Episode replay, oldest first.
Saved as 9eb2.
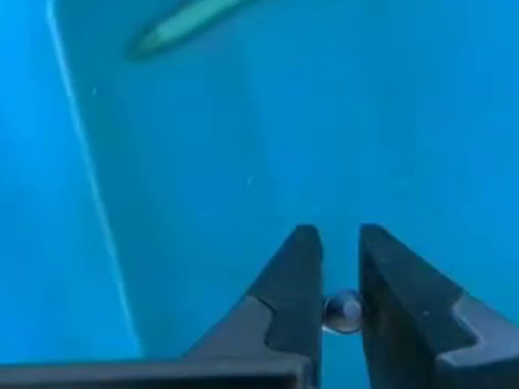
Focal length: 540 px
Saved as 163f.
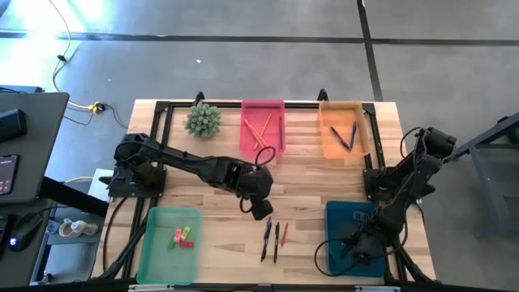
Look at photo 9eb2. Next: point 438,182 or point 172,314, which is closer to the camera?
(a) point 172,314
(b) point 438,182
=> (b)
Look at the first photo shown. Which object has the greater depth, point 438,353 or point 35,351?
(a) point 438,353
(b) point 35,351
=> (b)
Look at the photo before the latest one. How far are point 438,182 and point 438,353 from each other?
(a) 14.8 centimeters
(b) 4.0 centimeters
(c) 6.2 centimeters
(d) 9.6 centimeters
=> (d)
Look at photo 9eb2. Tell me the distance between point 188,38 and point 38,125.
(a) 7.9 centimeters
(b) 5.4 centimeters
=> (b)
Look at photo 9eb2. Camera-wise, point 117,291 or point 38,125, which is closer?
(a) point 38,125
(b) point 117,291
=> (a)
